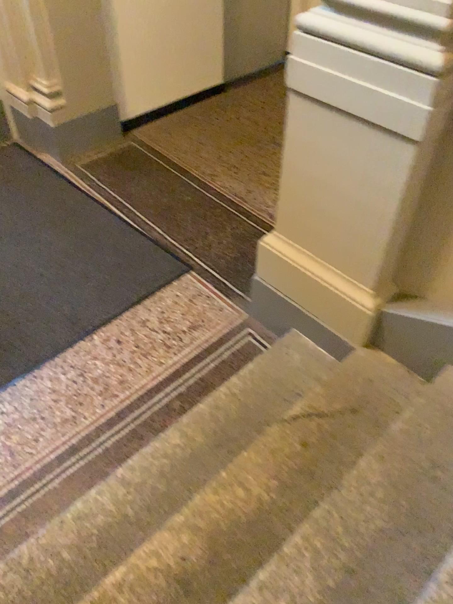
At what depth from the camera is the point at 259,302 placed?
8.09 ft

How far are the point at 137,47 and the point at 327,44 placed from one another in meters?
2.52

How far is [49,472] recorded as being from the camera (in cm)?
199

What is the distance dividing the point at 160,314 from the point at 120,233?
73cm

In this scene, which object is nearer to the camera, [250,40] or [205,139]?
[205,139]

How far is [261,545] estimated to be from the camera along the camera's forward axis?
4.99 feet

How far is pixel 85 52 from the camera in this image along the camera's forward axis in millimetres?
3352

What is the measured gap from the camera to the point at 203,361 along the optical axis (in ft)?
7.84

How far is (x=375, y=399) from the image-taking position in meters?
1.91

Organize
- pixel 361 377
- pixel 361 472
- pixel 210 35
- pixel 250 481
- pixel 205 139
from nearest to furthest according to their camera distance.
pixel 361 472 < pixel 250 481 < pixel 361 377 < pixel 205 139 < pixel 210 35

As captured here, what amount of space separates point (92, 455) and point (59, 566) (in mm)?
483

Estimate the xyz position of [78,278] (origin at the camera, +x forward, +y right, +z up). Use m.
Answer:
(2.77, -0.82, 0.10)

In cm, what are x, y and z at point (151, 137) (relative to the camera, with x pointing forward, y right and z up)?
(388, -58, 123)

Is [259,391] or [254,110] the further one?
[254,110]

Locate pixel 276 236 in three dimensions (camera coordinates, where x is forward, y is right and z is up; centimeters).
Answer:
(216, 22, 26)

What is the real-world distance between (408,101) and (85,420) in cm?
172

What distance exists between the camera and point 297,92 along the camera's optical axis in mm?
1713

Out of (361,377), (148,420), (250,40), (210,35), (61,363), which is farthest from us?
(250,40)

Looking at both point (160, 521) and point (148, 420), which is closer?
point (160, 521)

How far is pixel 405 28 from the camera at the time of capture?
141 centimetres

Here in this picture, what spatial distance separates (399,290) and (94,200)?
83.7 inches

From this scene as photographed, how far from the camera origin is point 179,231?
3.09 metres

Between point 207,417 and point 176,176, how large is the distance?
2028mm
